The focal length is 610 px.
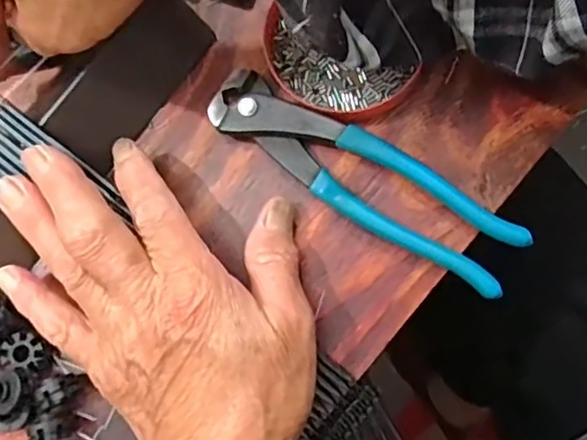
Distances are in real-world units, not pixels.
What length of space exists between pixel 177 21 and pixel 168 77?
0.029m

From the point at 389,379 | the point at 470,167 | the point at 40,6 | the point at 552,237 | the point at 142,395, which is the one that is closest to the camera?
the point at 40,6

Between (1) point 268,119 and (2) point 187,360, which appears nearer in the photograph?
(2) point 187,360

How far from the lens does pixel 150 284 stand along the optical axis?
262 mm

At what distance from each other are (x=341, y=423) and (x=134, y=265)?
11.6 centimetres

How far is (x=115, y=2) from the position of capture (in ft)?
0.784

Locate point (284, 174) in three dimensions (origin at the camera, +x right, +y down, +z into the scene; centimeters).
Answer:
(-0.3, -2.3, 30.5)

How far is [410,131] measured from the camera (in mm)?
299

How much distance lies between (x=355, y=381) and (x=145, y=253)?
4.39 inches

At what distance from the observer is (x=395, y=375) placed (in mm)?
861

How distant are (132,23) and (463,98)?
17.2cm

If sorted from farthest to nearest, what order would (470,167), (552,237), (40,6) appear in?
(552,237) → (470,167) → (40,6)

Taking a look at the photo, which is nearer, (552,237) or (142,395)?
(142,395)

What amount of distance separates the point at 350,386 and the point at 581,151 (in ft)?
3.068

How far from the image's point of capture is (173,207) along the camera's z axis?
27.7 centimetres

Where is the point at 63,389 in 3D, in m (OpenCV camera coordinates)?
(-0.101, 0.075, 0.293)

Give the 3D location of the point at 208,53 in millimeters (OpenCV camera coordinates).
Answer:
(-43, -87, 321)

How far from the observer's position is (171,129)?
0.320m

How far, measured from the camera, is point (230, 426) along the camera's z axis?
0.816ft

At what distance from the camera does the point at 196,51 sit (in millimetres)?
320

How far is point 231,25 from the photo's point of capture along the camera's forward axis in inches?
12.80

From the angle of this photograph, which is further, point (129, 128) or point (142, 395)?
point (129, 128)

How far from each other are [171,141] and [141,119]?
0.019 m
